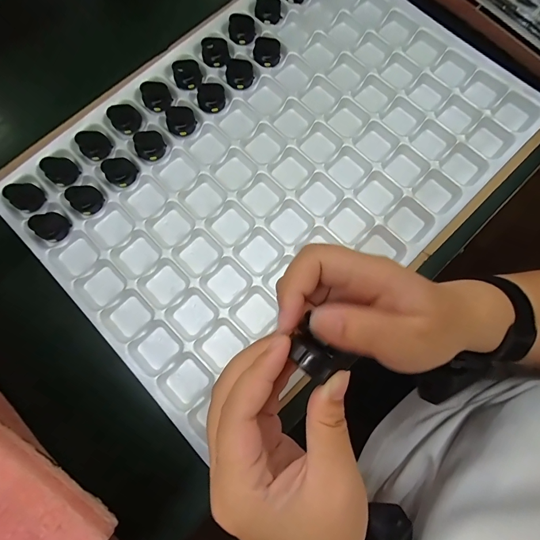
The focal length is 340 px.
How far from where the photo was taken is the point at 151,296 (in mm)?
338

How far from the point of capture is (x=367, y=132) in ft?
1.248

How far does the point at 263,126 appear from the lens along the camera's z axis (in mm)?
375

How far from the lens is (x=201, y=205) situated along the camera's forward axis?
362 millimetres

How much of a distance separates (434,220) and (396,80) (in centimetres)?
19.8

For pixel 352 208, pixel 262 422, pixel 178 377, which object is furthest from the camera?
pixel 352 208

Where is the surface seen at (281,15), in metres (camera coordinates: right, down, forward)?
(0.014, -0.315, 0.419)

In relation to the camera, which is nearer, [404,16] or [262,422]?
[262,422]

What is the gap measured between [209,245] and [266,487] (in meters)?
0.242

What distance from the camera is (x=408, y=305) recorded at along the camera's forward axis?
173 mm

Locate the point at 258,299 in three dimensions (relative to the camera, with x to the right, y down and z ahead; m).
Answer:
(-0.012, 0.029, 0.336)

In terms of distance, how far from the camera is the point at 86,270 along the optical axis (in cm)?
33.7

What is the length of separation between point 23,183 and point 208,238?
197 millimetres

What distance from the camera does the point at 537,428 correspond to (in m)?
0.216

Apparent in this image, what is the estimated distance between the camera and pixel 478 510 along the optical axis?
0.204 metres

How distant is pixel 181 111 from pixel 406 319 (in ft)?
1.059

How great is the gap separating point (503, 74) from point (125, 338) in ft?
1.617

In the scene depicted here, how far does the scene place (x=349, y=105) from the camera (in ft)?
1.267

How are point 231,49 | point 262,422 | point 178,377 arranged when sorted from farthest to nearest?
point 231,49 > point 178,377 > point 262,422

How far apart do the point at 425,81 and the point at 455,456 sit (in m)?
0.385

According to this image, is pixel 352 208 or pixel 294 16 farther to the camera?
pixel 294 16

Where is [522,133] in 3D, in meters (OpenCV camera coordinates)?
(0.269, -0.145, 0.361)

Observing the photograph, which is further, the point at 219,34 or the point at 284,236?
the point at 219,34
